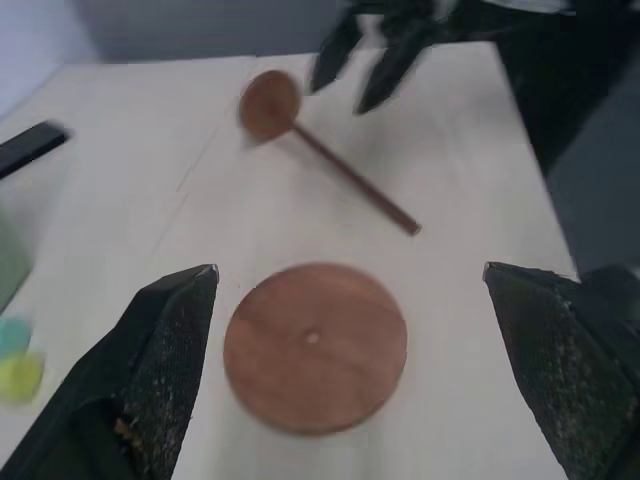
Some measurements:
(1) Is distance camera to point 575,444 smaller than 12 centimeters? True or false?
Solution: True.
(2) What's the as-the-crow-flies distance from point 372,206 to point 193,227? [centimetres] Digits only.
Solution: 18.1
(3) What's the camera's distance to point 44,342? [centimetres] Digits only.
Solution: 32.5
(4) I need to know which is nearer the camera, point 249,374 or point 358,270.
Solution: point 249,374
